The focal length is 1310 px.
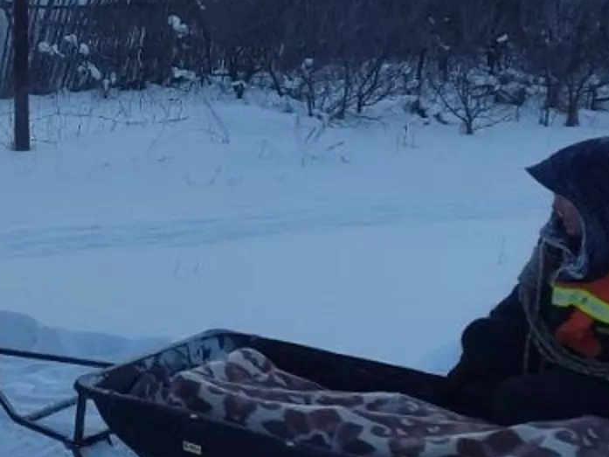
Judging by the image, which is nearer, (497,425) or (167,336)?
(497,425)

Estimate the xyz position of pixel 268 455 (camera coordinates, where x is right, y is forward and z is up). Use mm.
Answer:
(-98, 3574, -620)

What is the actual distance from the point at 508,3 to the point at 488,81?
3.39ft

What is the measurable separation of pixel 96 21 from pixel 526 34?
16.7 ft

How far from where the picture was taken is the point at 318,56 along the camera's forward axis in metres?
13.8

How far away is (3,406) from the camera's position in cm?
442

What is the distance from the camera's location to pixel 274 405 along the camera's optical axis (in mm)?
3776

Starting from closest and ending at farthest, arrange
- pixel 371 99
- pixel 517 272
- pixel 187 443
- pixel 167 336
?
pixel 187 443 → pixel 167 336 → pixel 517 272 → pixel 371 99

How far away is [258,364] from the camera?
4233mm

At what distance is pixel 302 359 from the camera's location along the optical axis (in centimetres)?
440

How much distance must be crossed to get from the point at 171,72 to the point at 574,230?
12339 mm

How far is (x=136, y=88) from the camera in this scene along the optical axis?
15895 millimetres

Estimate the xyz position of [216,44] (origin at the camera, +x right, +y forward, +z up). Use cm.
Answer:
(-104, 1540, 217)

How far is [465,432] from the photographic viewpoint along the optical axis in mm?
3614

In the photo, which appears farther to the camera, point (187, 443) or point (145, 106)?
point (145, 106)

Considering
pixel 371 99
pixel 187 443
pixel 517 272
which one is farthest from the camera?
pixel 371 99

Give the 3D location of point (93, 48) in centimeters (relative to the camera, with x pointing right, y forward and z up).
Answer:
(-254, 1570, 217)

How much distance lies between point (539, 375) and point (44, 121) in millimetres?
9584

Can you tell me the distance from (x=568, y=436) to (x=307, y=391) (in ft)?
3.13

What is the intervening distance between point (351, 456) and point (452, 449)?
28 cm

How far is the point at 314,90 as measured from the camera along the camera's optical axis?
13669 millimetres

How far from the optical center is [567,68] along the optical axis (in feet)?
45.4

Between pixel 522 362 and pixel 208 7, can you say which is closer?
pixel 522 362
